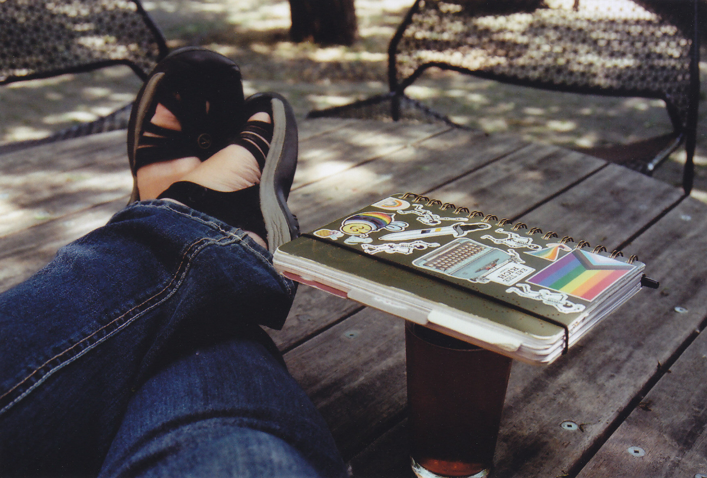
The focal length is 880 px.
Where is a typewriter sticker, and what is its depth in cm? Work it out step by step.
Location: (475, 263)
Endpoints: (414, 260), (534, 270)
Size in pixels = sqrt((534 - 414)**2 + (270 - 260)**2) = 120 px
Physical size ~ 7.6 cm
Distance from the camera = focal length * physical size / size in pixels = 880 * 7.6 / 120 = 55.7 cm
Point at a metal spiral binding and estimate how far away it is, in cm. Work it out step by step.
Location: (508, 222)
Endpoints: (404, 194), (637, 258)
Size in pixels = sqrt((637 - 404)**2 + (258 - 194)**2) = 242 px
Physical size ~ 16.6 cm
Distance from the camera = focal length * physical size / size in pixels = 880 * 16.6 / 242 = 60.4 cm
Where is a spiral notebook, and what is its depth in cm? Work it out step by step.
Location: (466, 275)
Endpoints: (285, 244), (653, 286)
Size in pixels = sqrt((653 - 285)**2 + (286 - 244)**2) = 370 px
Physical size ~ 23.0 cm
Distance from the camera = focal length * physical size / size in pixels = 880 * 23.0 / 370 = 54.7 cm
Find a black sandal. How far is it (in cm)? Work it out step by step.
Location: (273, 177)
Endpoints: (237, 227), (284, 98)
Size in pixels = sqrt((284 - 237)**2 + (227 - 98)**2) = 137 px
Physical size ~ 12.1 cm
Distance from the camera = focal length * physical size / size in pixels = 880 * 12.1 / 137 = 77.7 cm
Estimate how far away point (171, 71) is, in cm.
91.2
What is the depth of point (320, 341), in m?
0.74
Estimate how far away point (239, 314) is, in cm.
59.0
